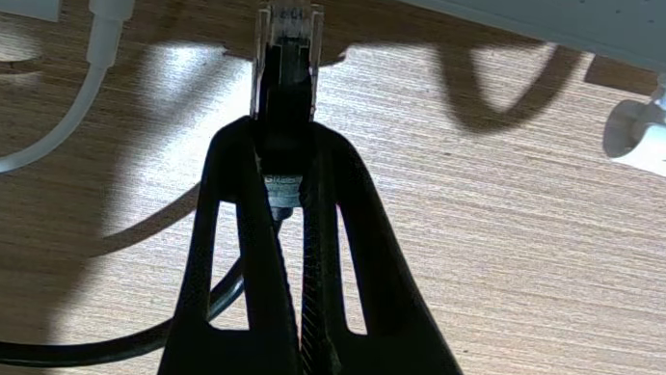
Estimate depth: the surface at (662, 240). Use cm.
19.5 cm

Between the surface at (557, 300) and the surface at (222, 120), which is nearer the lens?
the surface at (222, 120)

Find the depth of the surface at (477, 56). Use cm.
15.6 cm

Depth to the surface at (493, 243), please. Use cm.
18.7 cm

What depth does the camera see the surface at (628, 70) at? Use cm.
16.4 cm

Give the depth of the surface at (119, 326) relative to the camera. Use cm.
18.3 cm

